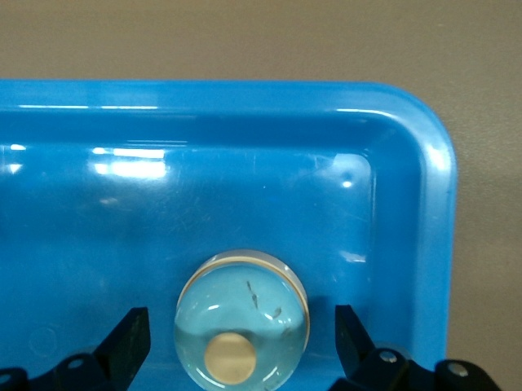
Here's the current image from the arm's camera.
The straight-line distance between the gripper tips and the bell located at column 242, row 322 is 4.0 centimeters.
